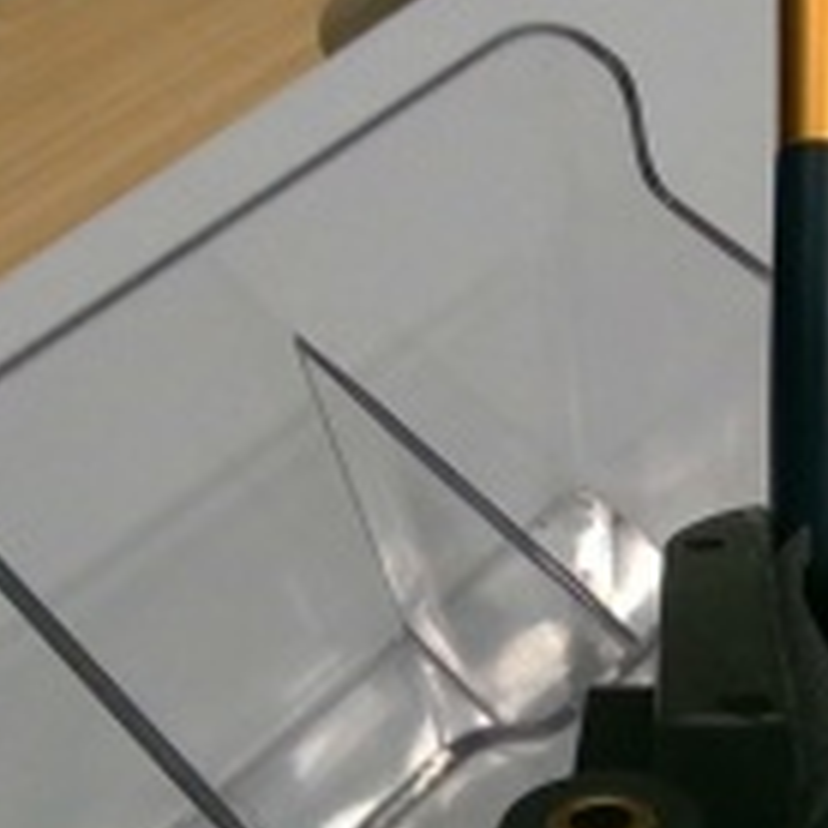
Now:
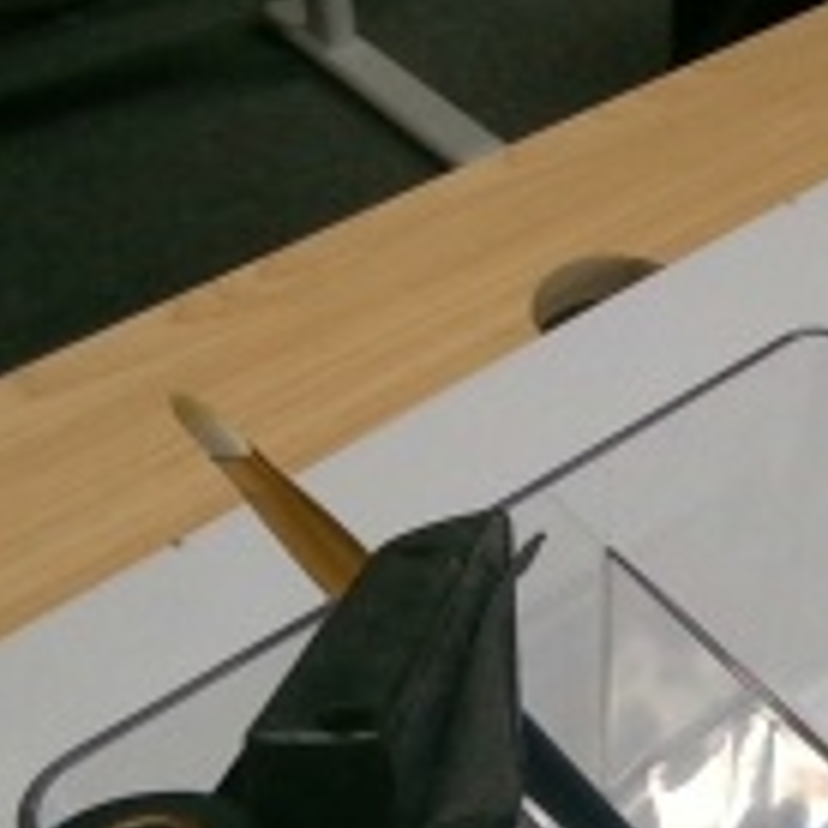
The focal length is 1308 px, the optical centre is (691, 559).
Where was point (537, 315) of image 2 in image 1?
[323, 38]
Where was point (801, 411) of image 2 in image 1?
[536, 145]
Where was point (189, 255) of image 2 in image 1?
hidden
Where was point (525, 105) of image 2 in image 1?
out of view
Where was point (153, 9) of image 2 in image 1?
out of view
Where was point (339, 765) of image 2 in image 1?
on the gripper
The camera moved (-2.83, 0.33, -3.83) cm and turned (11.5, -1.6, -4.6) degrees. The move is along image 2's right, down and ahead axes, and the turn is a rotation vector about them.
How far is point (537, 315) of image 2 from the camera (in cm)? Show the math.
Same point in image 1: (323, 38)
Lens distortion: small
Corrected for the turn = (323, 38) rotated by (-11.5, 1.6, 4.6) degrees = (412, 301)
Parallax in x = 412 − 537 = -125 px
Pixels from centre = 412 − 691 = -279 px
Depth = (focal length × move right − pixels from centre × move ahead) / parallax = (1308 × (-2.83) − (-279) × (-3.83)) / (-125) = (-3701.64 − 1068.57) / (-125) = -4770.21 / (-125) = 38.2 cm
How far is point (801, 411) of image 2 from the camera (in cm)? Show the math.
Same point in image 1: (536, 145)
Lens distortion: small
Corrected for the turn = (536, 145) rotated by (-11.5, 1.6, 4.6) degrees = (601, 411)
Parallax in x = 601 − 801 = -200 px
Pixels from centre = 601 − 691 = -90 px
Depth = (focal length × move right − pixels from centre × move ahead) / parallax = (1308 × (-2.83) − (-90) × (-3.83)) / (-200) = (-3701.64 − 344.7) / (-200) = -4046.34 / (-200) = 20.2 cm
